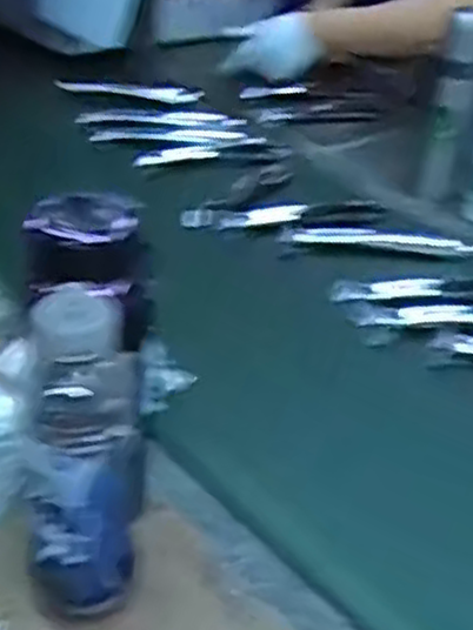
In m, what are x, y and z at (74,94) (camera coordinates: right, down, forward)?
(-0.246, -0.336, 1.370)

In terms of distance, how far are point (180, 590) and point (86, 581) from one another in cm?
6.3

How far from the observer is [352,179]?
126.9 cm

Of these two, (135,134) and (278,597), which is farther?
(135,134)

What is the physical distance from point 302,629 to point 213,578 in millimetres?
67

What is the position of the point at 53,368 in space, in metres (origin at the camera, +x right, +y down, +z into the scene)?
(-0.101, 0.029, 0.499)

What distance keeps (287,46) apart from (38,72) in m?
0.374

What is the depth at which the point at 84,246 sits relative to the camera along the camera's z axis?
534 millimetres

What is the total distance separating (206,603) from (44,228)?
25.9 cm

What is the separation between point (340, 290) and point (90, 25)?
74.6cm

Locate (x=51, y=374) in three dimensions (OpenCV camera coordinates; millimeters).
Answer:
(-102, 33, 500)

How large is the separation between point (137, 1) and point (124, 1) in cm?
2.1

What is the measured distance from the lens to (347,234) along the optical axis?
3.430 feet

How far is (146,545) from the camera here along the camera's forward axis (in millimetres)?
610

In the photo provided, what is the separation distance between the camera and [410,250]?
1036mm

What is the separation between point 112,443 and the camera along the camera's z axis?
507 millimetres

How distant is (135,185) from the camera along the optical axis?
1139 millimetres

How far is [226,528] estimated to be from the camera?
0.665 m

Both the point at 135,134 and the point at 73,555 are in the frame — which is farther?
the point at 135,134

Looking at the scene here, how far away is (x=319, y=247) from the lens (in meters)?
1.016
